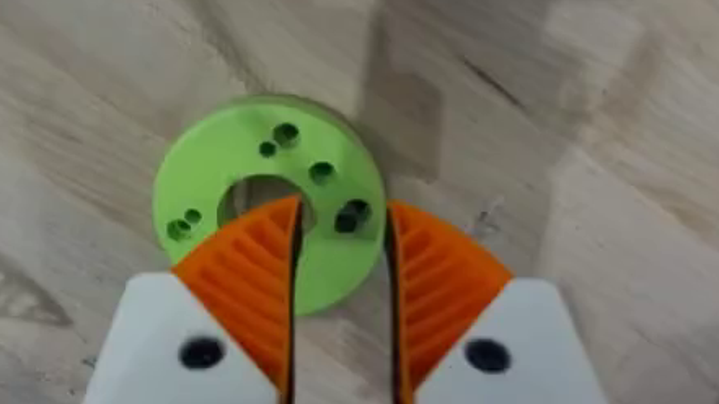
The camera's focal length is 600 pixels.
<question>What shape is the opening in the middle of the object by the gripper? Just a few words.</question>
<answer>A round hole</answer>
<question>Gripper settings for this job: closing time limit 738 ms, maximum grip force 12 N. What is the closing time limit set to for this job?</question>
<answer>The closing time limit is set to 738 ms.</answer>
<question>Checking: how far is the disc near (207, 181) from my camera right now?</question>
<answer>About 223mm.</answer>
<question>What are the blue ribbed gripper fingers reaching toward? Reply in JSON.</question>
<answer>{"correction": "The ribbed gripper fingers are orange, not blue.", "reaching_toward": "a green ring-shaped disc with small holes"}</answer>
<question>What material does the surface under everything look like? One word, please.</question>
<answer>Wood</answer>
<question>distance camera the spot at pixel (219, 220)</question>
<answer>About 232mm.</answer>
